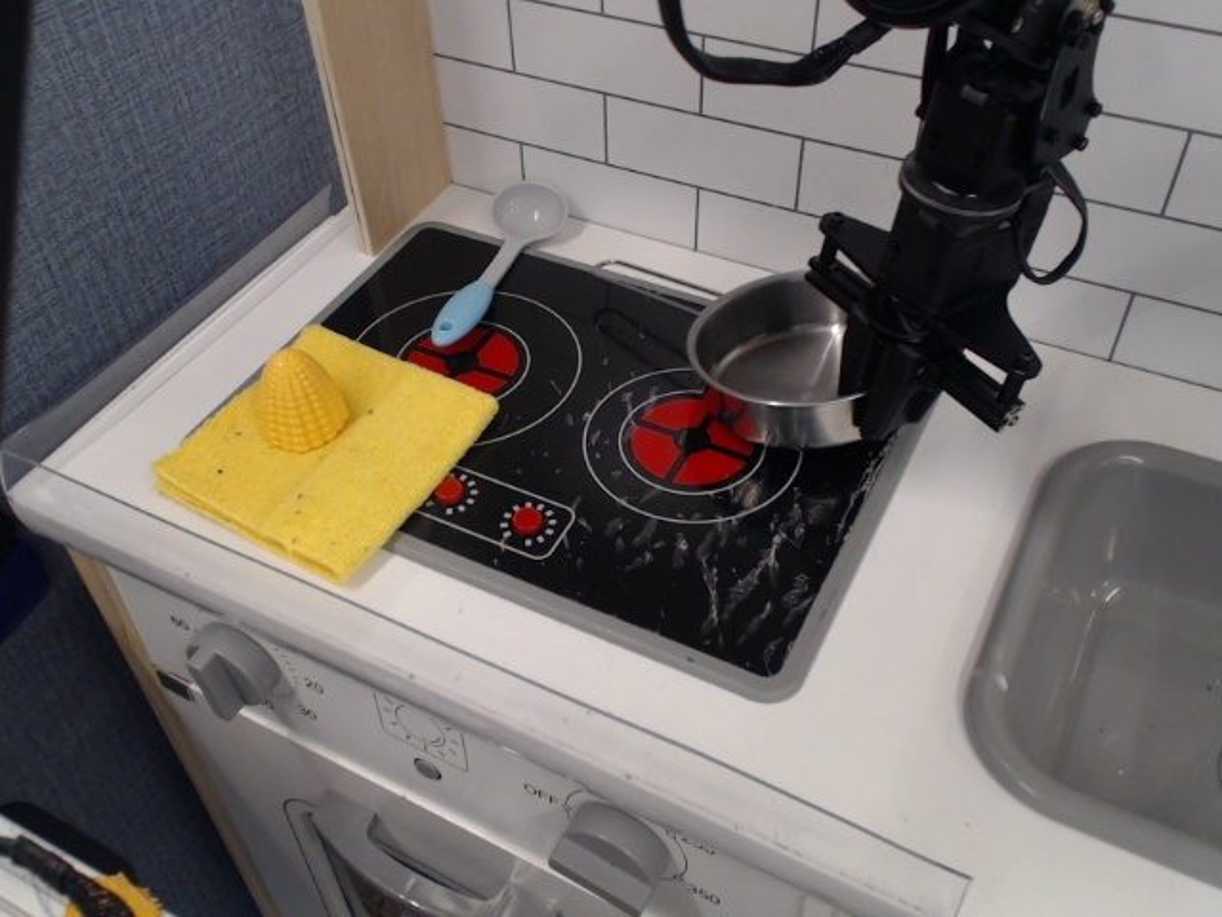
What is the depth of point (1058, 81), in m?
0.331
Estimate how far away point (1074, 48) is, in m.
0.325
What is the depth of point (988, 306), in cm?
40.7
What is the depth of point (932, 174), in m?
0.374
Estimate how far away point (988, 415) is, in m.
0.404
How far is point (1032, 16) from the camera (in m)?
0.303
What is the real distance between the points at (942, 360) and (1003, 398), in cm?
2.7
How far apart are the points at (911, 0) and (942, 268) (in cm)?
13.2
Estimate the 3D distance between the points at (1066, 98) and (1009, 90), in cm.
1.7
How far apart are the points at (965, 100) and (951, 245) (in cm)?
4.8
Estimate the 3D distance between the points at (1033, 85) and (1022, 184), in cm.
3.5
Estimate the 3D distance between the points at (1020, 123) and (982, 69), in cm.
2.4
